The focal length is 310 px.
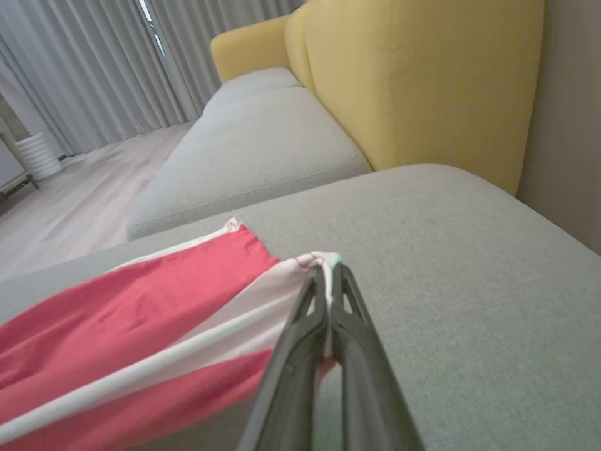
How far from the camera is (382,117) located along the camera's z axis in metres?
0.61

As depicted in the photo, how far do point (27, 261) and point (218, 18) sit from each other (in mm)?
2799

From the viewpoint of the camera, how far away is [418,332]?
0.23 meters

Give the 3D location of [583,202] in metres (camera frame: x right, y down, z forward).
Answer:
(0.524, -0.046, 0.524)

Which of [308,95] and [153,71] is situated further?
[153,71]

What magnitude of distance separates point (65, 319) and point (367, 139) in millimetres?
622

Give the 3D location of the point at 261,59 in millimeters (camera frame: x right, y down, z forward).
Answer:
(-303, -1332, 2614)

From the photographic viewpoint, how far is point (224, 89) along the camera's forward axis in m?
2.15

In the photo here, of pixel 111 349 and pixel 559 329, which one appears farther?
pixel 111 349

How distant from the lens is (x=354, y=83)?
726 millimetres

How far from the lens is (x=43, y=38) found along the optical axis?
3147 mm

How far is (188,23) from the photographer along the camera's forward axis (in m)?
3.21

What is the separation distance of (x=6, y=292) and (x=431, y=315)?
23.01 inches

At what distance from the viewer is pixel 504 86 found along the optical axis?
543 mm

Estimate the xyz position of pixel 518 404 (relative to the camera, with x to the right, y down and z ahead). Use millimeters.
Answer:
(135, 111, 170)

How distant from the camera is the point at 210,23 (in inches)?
127.01

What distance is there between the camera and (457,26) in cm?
49.5

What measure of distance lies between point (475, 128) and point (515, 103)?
0.09 metres

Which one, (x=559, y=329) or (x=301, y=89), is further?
(x=301, y=89)

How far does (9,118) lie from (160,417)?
3.74 metres

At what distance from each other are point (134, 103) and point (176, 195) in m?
3.40

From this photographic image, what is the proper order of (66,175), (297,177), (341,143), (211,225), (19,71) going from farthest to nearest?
1. (19,71)
2. (66,175)
3. (341,143)
4. (297,177)
5. (211,225)

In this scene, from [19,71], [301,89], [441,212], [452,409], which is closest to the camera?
[452,409]
